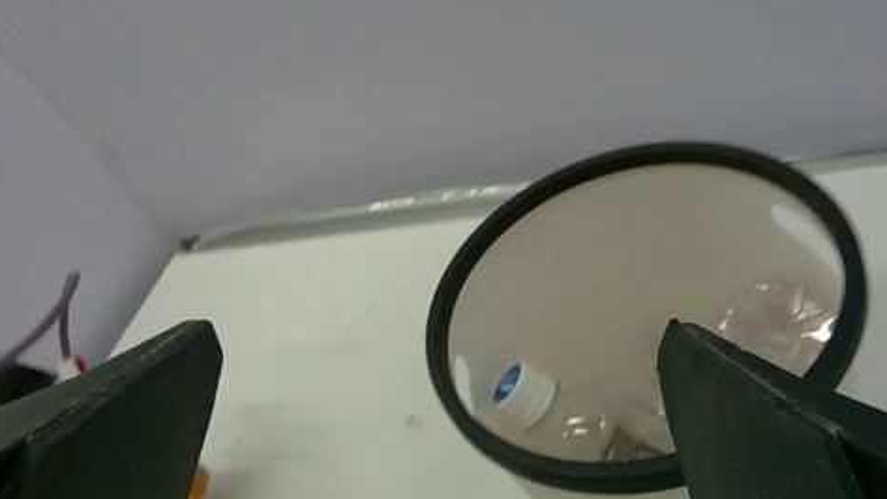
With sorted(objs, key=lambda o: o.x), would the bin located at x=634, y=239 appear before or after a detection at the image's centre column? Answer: After
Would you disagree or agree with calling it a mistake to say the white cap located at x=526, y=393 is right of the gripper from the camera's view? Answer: Disagree
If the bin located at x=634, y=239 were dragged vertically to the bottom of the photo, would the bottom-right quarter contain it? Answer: Yes
